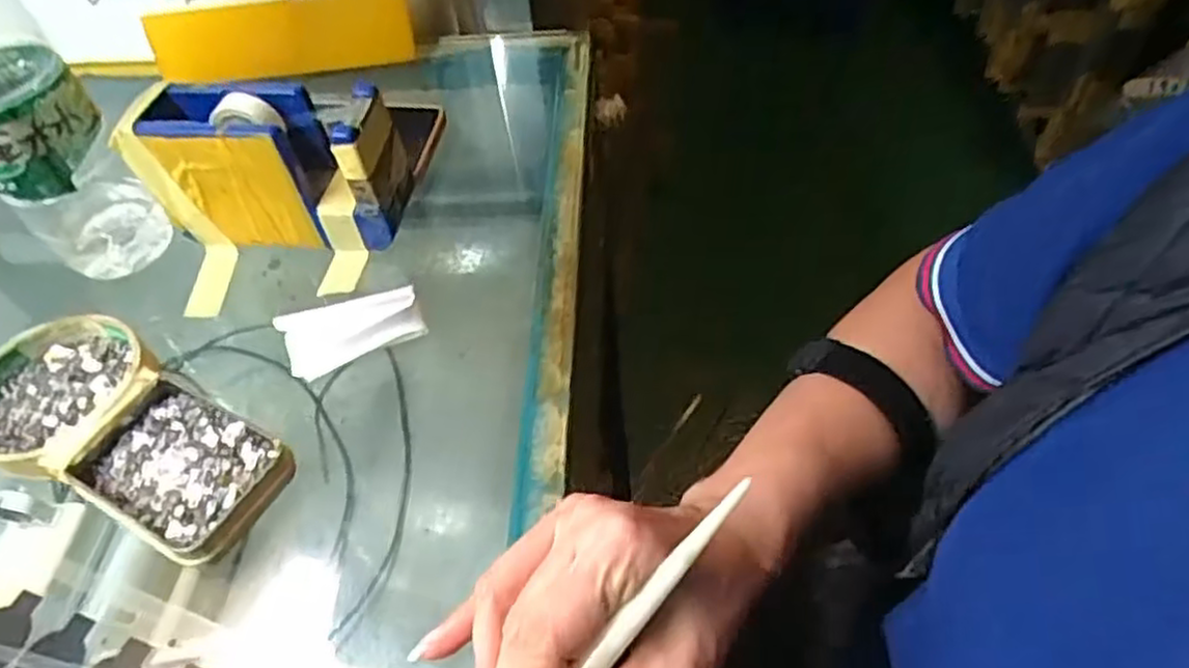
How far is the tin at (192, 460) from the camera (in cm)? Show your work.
Endpoints: (107, 419), (254, 522)
True size ~ 8.1 cm
Size in pixels = sqrt((254 - 107)**2 + (522 - 419)**2) = 179 px
Focal length ~ 740 px
Depth = focal length * true size / size in pixels = 740 * 8.1 / 179 = 33.5 cm
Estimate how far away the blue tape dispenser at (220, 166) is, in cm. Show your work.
Endpoints: (134, 137), (327, 137)
True size ~ 10.6 cm
Size in pixels = 327 - 134 = 193 px
Depth = focal length * true size / size in pixels = 740 * 10.6 / 193 = 40.6 cm
